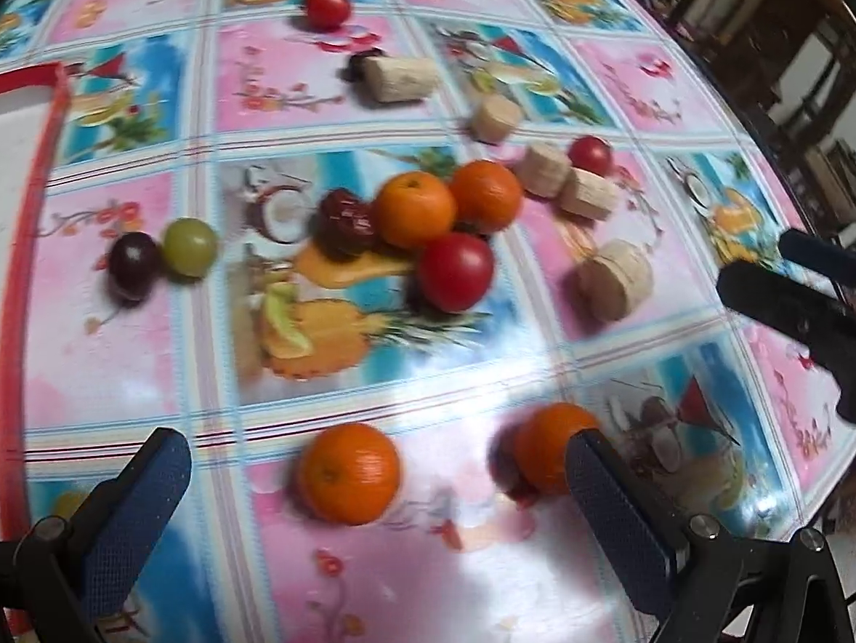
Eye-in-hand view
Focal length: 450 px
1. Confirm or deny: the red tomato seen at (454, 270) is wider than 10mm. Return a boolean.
True
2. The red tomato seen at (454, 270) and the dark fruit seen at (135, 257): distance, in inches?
About 5.0in apart.
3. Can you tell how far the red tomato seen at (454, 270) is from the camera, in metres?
Roughly 0.174m from the viewpoint.
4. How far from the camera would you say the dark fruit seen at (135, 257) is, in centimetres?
Looks like 15.7cm.
